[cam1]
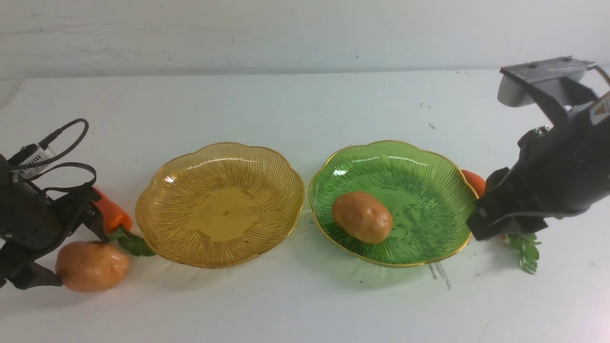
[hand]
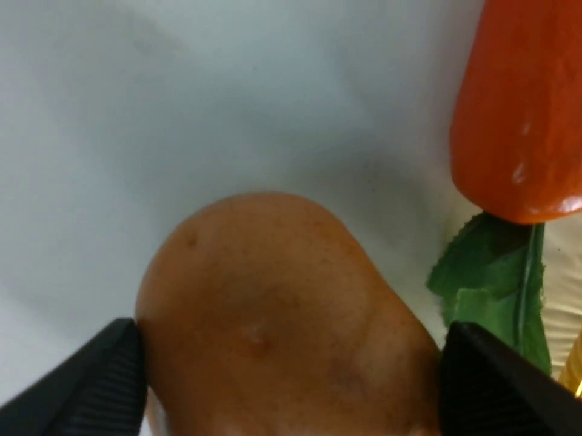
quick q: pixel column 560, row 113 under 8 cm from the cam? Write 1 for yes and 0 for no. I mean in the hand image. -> 0
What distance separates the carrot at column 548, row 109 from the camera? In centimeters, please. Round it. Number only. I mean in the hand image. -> 13
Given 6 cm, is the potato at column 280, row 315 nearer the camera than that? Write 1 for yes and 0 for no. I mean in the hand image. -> 0
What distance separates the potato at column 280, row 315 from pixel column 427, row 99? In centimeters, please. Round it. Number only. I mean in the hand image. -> 8
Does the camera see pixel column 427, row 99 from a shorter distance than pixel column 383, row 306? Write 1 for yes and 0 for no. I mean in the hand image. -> 0
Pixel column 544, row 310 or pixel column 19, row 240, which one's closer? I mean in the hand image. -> pixel column 19, row 240
